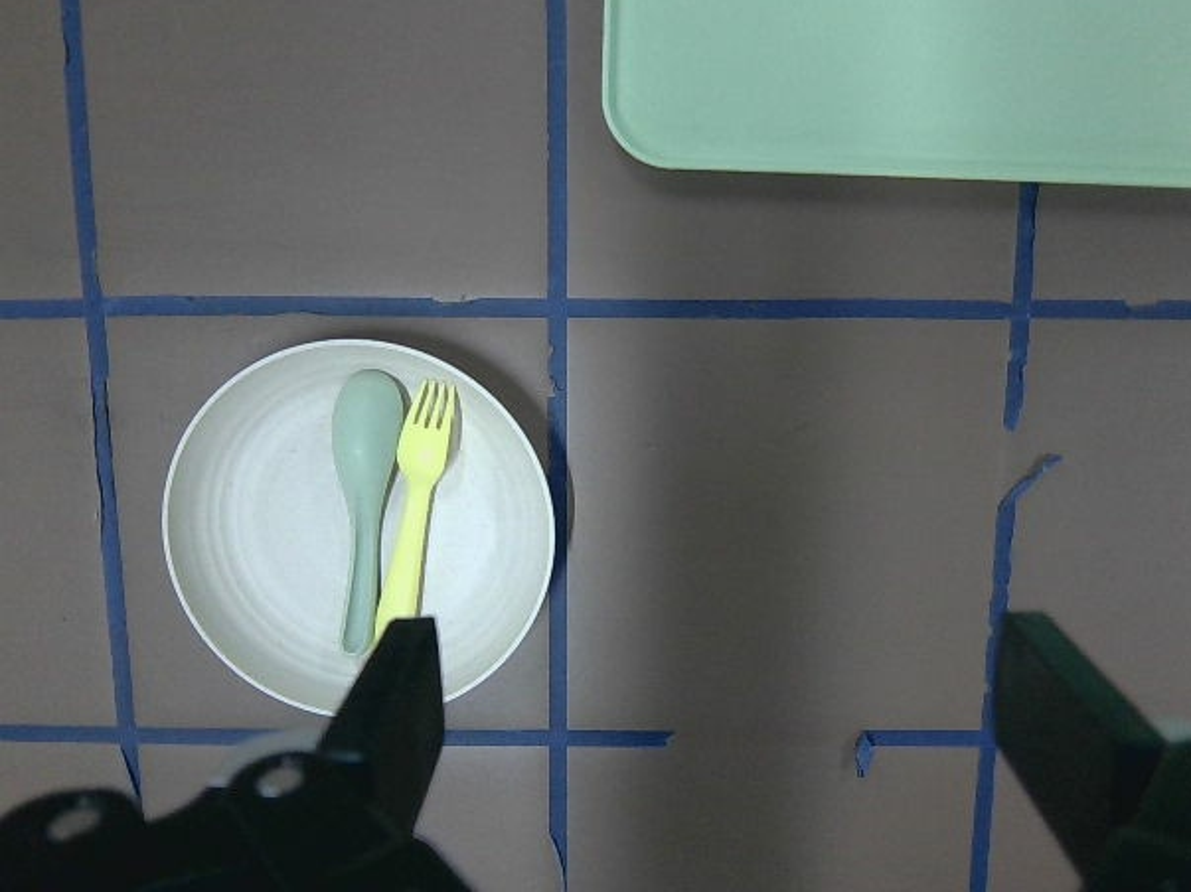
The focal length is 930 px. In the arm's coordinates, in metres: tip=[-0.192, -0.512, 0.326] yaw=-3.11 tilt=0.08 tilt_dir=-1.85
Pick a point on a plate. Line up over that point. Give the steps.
Plate: pixel (257, 520)
Going straight down, the gripper lands at: (668, 410)
Error right in the picture ≈ -0.219 m
Error up in the picture ≈ -0.056 m
Picture right, in the arm's axes = (cos(yaw), sin(yaw)) = (cos(-3.11), sin(-3.11)) = (-1.000, -0.032)
Picture up, in the arm's axes = (-sin(yaw), cos(yaw)) = (0.032, -1.000)
Move = error right * picture right + error up * picture up = -0.219 * (-1.000, -0.032) + (-0.056) * (0.032, -1.000) = (0.217, 0.063) m
Goal = tip + move = (-0.192, -0.512) + (0.217, 0.063) = (0.025, -0.449) m
Length of the move = sqrt(0.217^2 + 0.063^2) = 0.226 m
Already lined up (within 0.02 m)? 0.226 >= 0.02, so no
